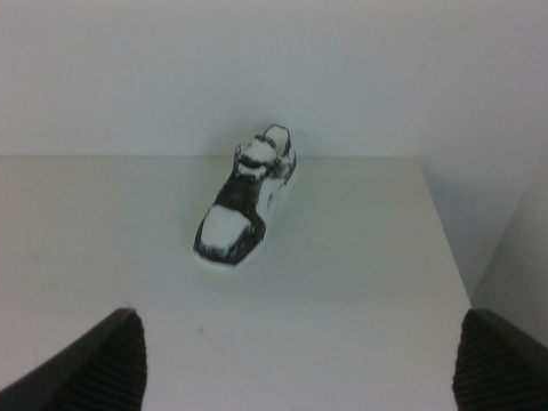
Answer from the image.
1. hmm, the shoe near (232, 230)... left of my hand or right?
left
2. Tell me whether the jaws would still fall short of the shoe near (232, 230) once pushed 100 millimetres along their axis. (yes/no)
Yes.
